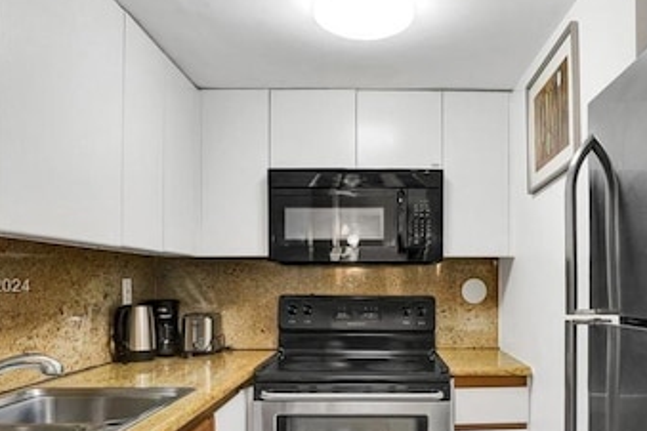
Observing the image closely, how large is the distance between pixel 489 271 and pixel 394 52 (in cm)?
126

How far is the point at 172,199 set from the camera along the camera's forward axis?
2.63m

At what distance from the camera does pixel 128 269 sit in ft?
9.82

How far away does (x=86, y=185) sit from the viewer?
73.2 inches

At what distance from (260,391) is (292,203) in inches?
34.6

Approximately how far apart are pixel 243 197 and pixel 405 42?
3.47 feet

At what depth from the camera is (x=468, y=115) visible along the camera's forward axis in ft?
9.67

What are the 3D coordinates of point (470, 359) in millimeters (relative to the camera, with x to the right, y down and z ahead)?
(668, 653, 2751)

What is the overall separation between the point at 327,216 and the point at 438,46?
2.92 ft

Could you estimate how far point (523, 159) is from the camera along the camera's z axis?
8.76 ft

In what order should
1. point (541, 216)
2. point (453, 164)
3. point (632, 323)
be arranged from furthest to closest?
1. point (453, 164)
2. point (541, 216)
3. point (632, 323)

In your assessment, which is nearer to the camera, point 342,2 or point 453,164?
point 342,2

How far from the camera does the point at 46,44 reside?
168 centimetres

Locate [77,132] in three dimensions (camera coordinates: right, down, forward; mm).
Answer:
(-652, -214, 1816)

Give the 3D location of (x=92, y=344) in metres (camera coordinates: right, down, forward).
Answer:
(-0.92, 0.52, 2.60)

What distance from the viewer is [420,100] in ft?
9.71

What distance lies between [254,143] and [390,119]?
0.64 metres

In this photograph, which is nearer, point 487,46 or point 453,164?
point 487,46

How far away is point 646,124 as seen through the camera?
3.36ft

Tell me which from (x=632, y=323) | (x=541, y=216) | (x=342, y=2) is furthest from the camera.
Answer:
(x=541, y=216)

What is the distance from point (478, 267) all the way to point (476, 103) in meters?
0.82

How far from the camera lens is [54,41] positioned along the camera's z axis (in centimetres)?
172

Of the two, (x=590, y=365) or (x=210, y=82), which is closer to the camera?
(x=590, y=365)
